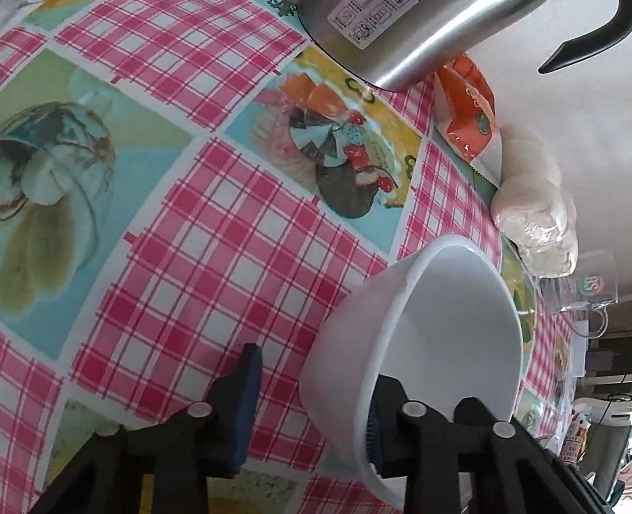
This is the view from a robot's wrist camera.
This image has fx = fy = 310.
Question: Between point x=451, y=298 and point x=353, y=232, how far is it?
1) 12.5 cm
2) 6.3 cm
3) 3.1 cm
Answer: 2) 6.3 cm

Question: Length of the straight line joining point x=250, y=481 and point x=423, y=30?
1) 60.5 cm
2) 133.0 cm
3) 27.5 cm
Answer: 3) 27.5 cm

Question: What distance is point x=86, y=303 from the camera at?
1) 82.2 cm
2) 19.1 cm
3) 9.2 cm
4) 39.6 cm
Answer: 3) 9.2 cm

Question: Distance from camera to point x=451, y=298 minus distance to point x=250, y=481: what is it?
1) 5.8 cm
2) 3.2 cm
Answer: 2) 3.2 cm

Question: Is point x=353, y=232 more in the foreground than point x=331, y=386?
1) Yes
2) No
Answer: 2) No

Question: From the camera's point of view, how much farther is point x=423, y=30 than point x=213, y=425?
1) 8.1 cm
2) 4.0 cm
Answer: 1) 8.1 cm

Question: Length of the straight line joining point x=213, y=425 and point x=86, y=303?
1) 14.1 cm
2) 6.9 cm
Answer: 2) 6.9 cm

